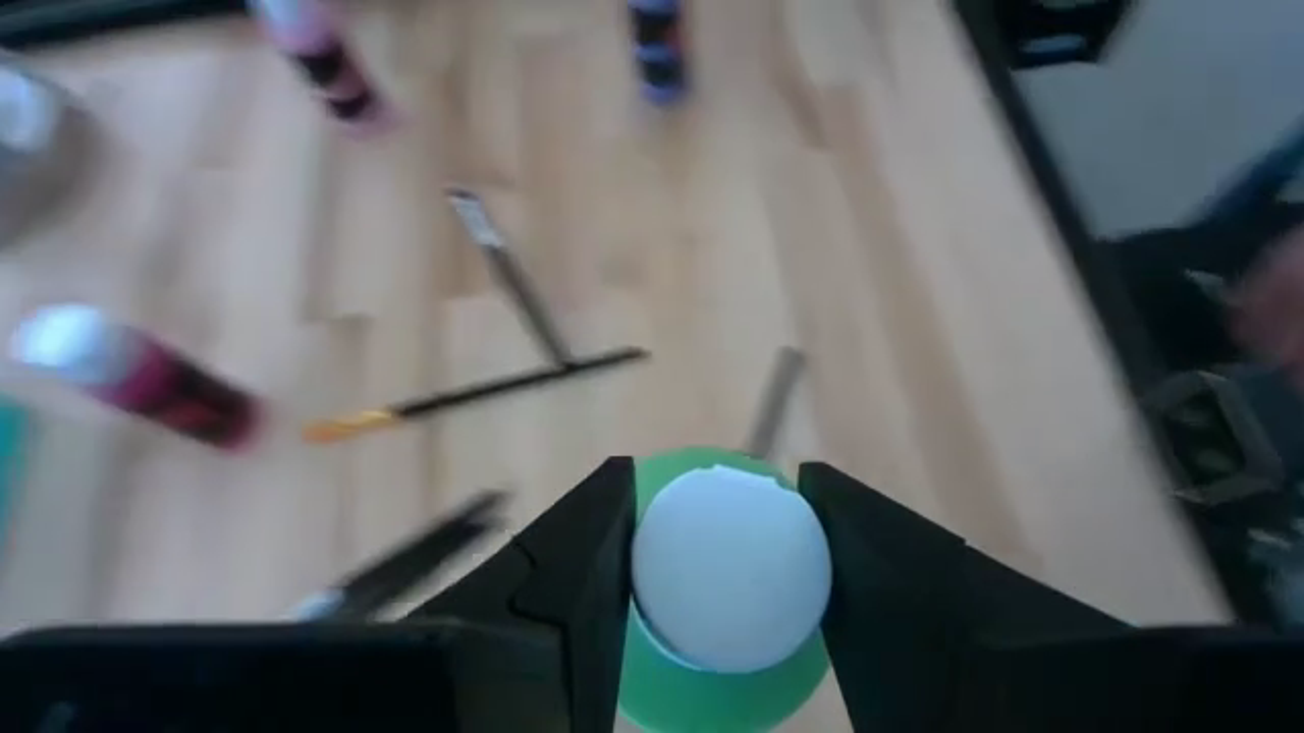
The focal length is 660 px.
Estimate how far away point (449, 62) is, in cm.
43.6
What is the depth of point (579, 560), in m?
0.07
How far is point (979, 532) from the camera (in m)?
0.28
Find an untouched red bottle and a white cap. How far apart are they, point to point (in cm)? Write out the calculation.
Untouched red bottle: pixel (96, 353), depth ~ 25.5 cm
White cap: pixel (730, 562), depth ~ 8.5 cm
Offset across the image ~ 23.1 cm
Depth offset = 25.5 - 8.5 = 17.0 cm
Straight-line distance = sqrt(offset across the image**2 + depth offset**2) = sqrt(23.1**2 + 17.0**2) = 28.7 cm
